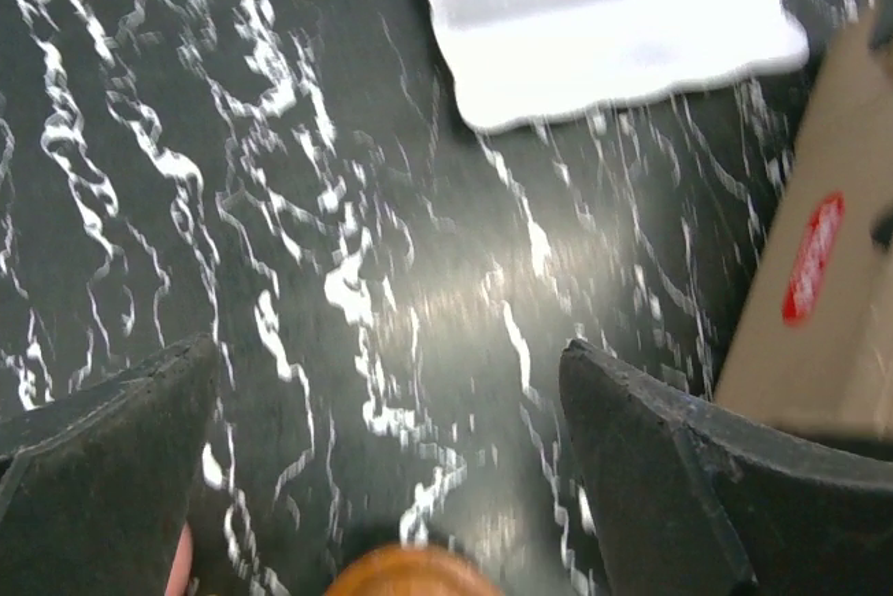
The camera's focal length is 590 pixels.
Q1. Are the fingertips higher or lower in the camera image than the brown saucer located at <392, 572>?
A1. higher

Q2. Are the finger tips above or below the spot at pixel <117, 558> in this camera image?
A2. above

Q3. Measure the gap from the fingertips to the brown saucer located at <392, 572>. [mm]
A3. 210 mm

